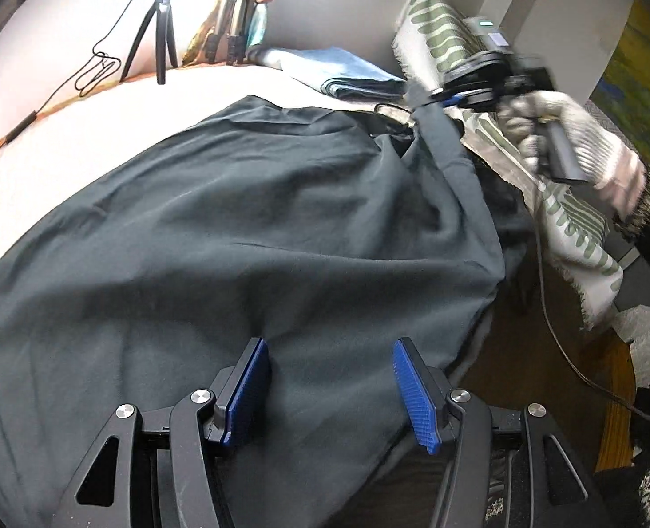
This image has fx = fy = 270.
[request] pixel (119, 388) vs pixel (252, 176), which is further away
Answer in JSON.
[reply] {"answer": "pixel (252, 176)"}
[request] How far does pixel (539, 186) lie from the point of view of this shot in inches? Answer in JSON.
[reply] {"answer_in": 19.2}
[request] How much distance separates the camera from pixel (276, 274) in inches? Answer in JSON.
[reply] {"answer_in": 4.8}
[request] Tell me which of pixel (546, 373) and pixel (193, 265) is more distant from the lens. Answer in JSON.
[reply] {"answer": "pixel (546, 373)"}
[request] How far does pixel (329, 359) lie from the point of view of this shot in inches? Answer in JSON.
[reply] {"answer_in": 4.5}
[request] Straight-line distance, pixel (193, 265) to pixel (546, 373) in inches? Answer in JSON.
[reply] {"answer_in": 36.6}
